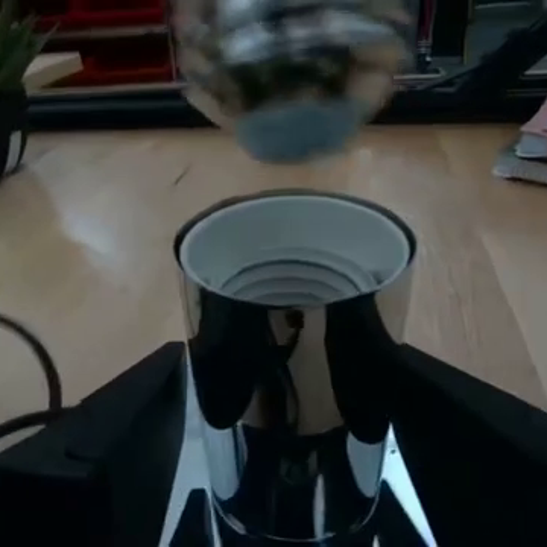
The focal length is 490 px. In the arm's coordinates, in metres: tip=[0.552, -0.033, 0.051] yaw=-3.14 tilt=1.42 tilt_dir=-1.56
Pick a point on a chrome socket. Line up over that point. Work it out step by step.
Chrome socket: at (297, 252)
Spot straight below the gripper: (285, 363)
Error right in the picture ≈ 0.002 m
Error up in the picture ≈ -0.001 m
Picture right, in the arm's axes = (cos(yaw), sin(yaw)) = (cos(-3.14), sin(-3.14)) = (-1.000, -0.002)
Picture up, in the arm's axes = (-sin(yaw), cos(yaw)) = (0.002, -1.000)
Move = error right × picture right + error up × picture up = 0.002 × (-1.000, -0.002) + (-0.001) × (0.002, -1.000) = (-0.002, 0.001) m
New position = tip + move = (0.552, -0.033) + (-0.002, 0.001) = (0.550, -0.032) m
Distance to move = √((-0.002)² + 0.001²) = 0.002 m
Lined up before moving (within 0.02 m)? 0.002 < 0.02, so yes
